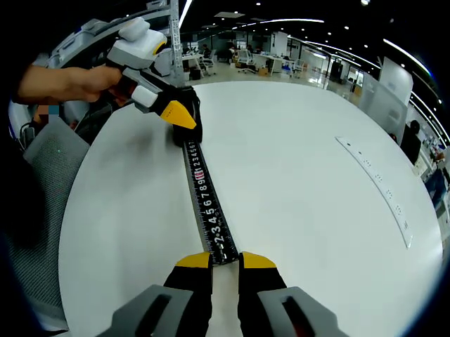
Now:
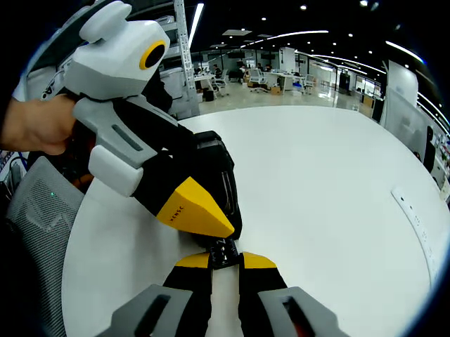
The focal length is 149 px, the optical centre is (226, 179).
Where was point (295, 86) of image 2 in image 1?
[284, 69]
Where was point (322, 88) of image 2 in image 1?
[313, 73]
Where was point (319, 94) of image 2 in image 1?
[309, 79]
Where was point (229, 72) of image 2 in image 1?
[218, 52]
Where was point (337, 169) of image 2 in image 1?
[281, 117]
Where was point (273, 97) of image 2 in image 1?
[260, 78]
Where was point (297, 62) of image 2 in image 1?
[288, 46]
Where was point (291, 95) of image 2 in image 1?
[279, 77]
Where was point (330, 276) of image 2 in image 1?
[261, 166]
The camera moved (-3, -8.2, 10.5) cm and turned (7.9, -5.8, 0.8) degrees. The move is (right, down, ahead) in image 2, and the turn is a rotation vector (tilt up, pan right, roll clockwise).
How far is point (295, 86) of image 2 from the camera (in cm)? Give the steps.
Same point in image 1: (284, 69)
Lens distortion: too large to triangulate
Depth: about 375.7 cm
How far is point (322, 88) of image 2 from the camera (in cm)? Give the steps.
Same point in image 1: (313, 73)
Lens distortion: too large to triangulate
Depth: about 371.4 cm
